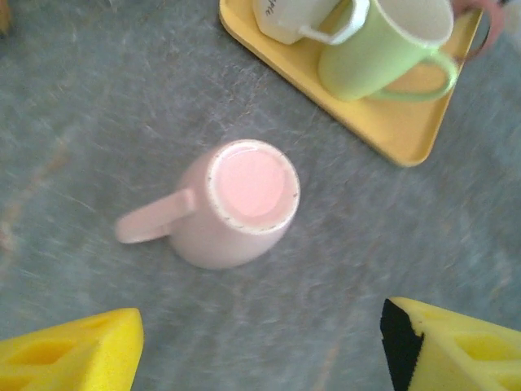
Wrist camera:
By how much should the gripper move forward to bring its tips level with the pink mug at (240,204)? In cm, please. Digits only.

7.9

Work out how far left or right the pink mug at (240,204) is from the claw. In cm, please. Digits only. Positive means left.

1.1

